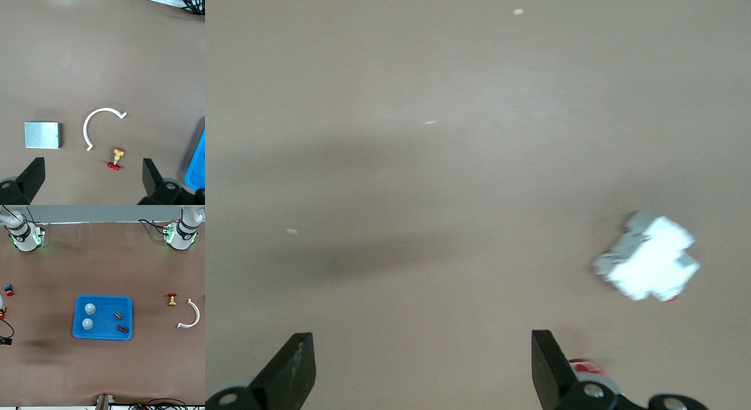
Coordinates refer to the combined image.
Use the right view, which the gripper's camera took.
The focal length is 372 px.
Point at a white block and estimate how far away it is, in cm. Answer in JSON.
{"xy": [646, 256], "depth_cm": 34.7}
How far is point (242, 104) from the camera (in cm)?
33.1
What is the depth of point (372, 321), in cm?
37.4
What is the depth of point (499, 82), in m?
0.343
